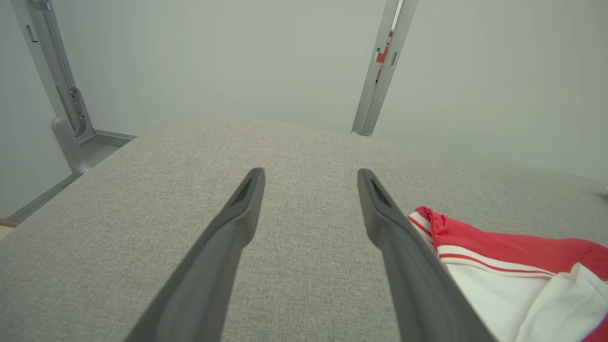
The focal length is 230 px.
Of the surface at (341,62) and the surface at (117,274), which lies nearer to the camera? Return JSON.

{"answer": "surface at (117,274)"}

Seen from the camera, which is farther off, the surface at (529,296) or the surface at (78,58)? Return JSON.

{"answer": "surface at (78,58)"}

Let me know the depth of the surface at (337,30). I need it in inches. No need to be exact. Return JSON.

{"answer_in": 25}

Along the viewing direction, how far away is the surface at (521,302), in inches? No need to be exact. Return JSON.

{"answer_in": 7}

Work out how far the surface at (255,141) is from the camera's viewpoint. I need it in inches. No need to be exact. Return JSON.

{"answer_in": 15}

